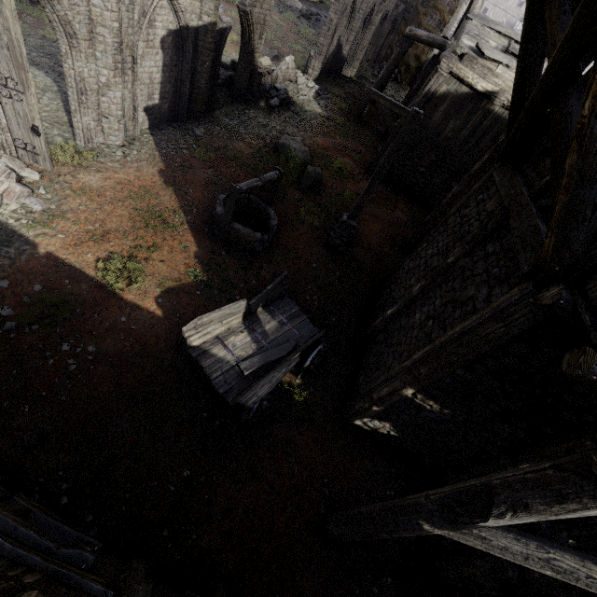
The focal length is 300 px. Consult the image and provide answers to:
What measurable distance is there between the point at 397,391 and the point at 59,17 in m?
11.4

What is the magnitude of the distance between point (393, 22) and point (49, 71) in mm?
29003

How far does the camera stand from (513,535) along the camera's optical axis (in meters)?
3.54

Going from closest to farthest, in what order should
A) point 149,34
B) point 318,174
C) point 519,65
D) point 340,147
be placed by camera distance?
1. point 519,65
2. point 149,34
3. point 318,174
4. point 340,147

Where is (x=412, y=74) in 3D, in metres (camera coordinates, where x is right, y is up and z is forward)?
(11.33, 22.25, 29.61)

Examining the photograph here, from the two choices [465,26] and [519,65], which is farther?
[465,26]

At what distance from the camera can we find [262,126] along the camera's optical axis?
555 inches

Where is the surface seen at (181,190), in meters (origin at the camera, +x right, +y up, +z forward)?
(-3.83, 3.53, 9.77)

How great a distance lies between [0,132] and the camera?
7289 mm

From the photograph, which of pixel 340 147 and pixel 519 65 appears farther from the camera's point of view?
pixel 340 147

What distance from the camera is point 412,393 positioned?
225 inches

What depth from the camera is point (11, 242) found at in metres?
6.87

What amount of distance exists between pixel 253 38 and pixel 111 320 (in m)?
13.3

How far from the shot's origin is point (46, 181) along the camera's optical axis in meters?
8.17

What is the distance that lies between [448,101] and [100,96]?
43.1 ft

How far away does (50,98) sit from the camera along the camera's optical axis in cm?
1025

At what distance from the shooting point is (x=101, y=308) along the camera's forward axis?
6.77 m

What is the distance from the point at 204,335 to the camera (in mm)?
6227

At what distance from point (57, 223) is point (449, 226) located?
33.1ft

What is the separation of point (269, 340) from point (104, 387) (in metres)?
3.41

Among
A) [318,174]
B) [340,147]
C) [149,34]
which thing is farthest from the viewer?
[340,147]

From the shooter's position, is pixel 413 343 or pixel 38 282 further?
pixel 38 282

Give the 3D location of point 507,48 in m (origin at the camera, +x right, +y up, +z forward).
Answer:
(8.40, 10.01, 11.97)
